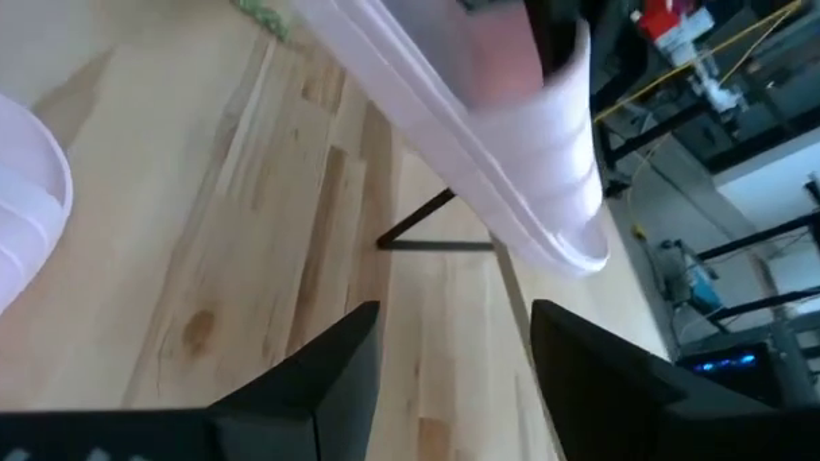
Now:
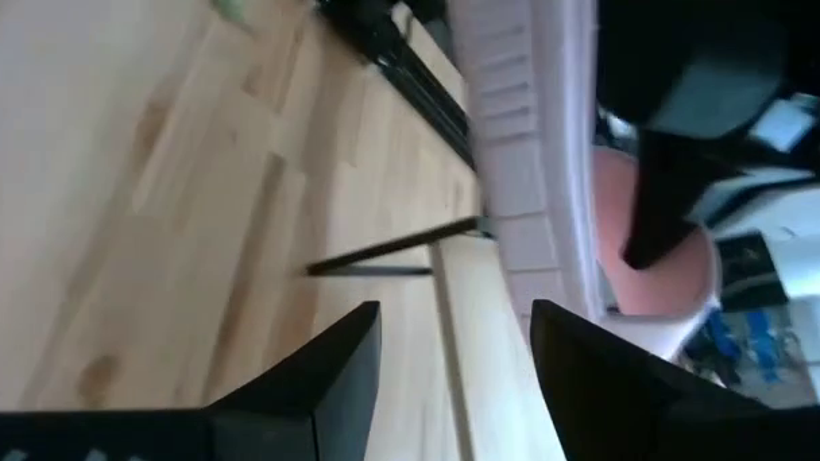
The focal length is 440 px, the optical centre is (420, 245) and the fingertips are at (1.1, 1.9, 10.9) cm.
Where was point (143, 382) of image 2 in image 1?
[236, 333]
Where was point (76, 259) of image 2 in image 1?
[175, 234]
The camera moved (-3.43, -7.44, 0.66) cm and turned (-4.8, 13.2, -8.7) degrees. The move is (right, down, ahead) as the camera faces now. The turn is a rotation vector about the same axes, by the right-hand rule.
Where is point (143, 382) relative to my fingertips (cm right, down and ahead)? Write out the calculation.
In image 1: (236, 333)
Lens distortion: small
Corrected for the turn = (236, 333) rotated by (4.8, -13.2, 8.7) degrees = (94, 264)
Disparity in y = 264 − 382 = -118 px
Pixels from centre = 264 − 245 = 19 px
Depth = (focal length × move down − pixels from centre × move ahead) ÷ disparity = (440 × (-7.44) − 19 × 0.66) ÷ (-118) = (-3273.6 − 12.54) ÷ (-118) = -3286.14 ÷ (-118) = 27.8 cm
Right of the camera ≈ -17.8 cm
Down from the camera ≈ 8.8 cm
Offset = (right, down, depth) − fingertips = (-17.8, 8.8, 27.8) − (1.1, 1.9, 10.9) = (-18.9, 6.9, 16.9) cm
Between the fingers? no
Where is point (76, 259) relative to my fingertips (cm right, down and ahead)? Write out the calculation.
In image 1: (175, 234)
Lens distortion: small
Corrected for the turn = (175, 234) rotated by (4.8, -13.2, 8.7) degrees = (25, 139)
Disparity in y = 139 − 259 = -120 px
Pixels from centre = 139 − 245 = -106 px
Depth = (focal length × move down − pixels from centre × move ahead) ÷ disparity = (440 × (-7.44) − (-106) × 0.66) ÷ (-120) = (-3273.6 − (-69.96)) ÷ (-120) = -3203.64 ÷ (-120) = 26.7 cm
Right of the camera ≈ -21.3 cm
Down from the camera ≈ 0.9 cm
Offset = (right, down, depth) − fingertips = (-21.3, 0.9, 26.7) − (1.1, 1.9, 10.9) = (-22.4, -1.0, 15.8) cm
Between the fingers? no
